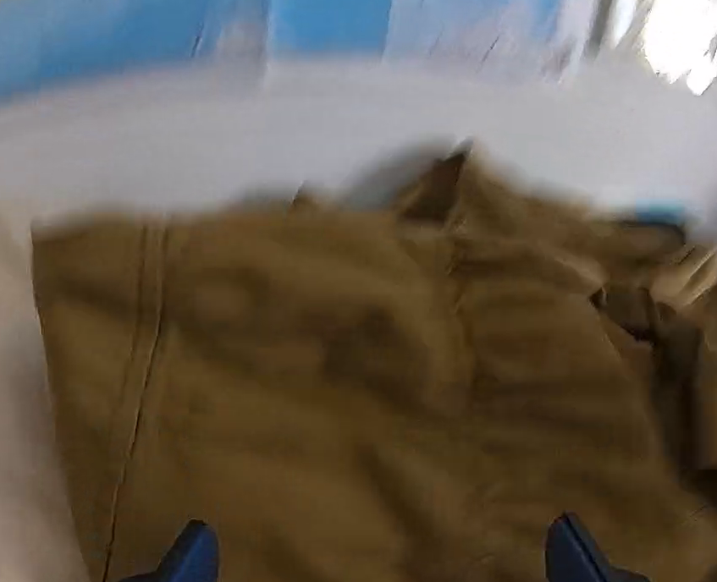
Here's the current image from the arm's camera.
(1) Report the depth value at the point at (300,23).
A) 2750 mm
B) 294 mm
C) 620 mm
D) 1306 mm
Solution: B
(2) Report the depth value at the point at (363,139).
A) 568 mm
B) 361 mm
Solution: B
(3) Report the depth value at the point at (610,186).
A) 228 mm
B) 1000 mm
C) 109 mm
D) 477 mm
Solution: D
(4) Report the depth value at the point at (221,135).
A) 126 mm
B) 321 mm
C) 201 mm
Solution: B
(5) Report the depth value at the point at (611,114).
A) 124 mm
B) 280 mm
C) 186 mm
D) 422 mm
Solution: D
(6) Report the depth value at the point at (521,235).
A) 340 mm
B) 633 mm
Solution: A
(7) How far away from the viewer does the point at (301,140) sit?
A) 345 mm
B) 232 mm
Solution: A
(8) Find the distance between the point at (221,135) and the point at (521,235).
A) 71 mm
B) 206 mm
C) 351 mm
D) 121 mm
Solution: B
